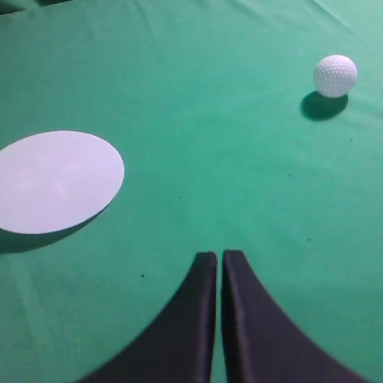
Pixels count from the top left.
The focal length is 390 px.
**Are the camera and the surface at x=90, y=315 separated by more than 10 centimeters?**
Yes

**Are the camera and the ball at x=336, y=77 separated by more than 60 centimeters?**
No

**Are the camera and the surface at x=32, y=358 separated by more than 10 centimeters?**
Yes

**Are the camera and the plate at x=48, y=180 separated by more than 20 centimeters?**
Yes

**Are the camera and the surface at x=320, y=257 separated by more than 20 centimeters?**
Yes

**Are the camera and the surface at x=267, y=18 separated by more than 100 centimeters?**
No

